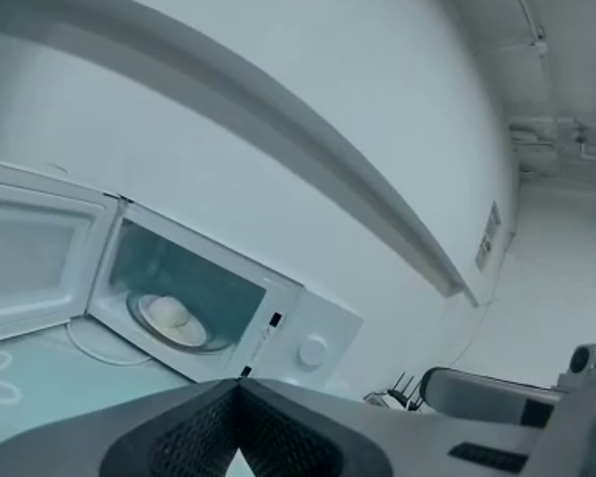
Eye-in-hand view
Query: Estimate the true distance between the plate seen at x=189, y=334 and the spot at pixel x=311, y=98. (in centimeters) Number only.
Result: 76.4
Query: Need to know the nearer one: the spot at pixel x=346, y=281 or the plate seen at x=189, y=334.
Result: plate seen at x=189, y=334
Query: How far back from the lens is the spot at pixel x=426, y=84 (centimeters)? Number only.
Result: 110.0
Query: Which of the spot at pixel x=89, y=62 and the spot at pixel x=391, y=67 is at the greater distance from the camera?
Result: spot at pixel x=391, y=67
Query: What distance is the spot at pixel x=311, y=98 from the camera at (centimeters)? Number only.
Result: 73.7
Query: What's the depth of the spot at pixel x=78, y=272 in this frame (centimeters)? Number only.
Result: 28.3
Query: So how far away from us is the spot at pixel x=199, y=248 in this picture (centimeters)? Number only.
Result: 34.8
